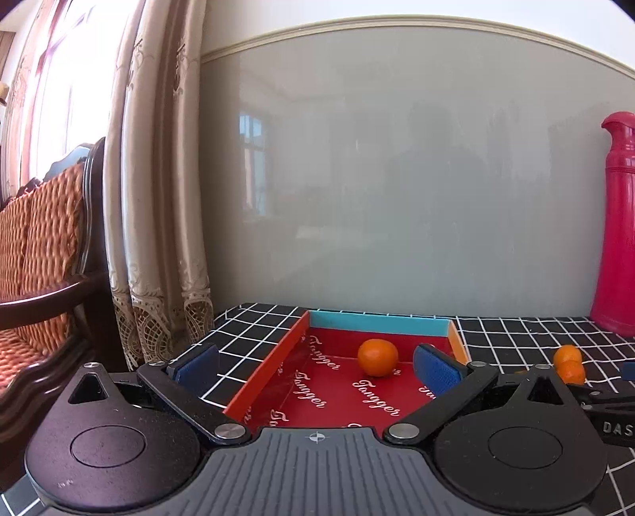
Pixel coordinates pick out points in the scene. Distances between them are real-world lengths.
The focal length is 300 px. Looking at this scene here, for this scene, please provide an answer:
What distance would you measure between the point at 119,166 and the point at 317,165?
375mm

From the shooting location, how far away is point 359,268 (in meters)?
0.53

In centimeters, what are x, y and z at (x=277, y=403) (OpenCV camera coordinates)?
(-3.7, 11.9, 25.4)

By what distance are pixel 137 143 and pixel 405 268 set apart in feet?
1.75

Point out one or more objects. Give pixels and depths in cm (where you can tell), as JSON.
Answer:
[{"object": "curtain", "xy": [159, 199], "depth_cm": 49.2}, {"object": "red box", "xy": [286, 367], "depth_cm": 27.8}, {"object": "wooden chair", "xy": [44, 254]}]

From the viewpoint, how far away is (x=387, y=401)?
261mm

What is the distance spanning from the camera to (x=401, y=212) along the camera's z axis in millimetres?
487

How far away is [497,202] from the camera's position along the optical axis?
43.1cm

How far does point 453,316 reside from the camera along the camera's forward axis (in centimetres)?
45.5

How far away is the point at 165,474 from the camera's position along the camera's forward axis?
0.04m

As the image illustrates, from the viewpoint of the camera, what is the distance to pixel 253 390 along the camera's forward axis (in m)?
0.21

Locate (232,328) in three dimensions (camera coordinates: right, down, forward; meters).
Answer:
(-0.128, 0.082, 0.434)

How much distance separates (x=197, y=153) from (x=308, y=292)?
34.6cm

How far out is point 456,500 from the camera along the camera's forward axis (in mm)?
37

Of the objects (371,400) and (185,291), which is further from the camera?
(185,291)

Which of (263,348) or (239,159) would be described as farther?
(239,159)

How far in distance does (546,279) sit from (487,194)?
0.20 meters

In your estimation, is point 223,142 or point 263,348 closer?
point 263,348
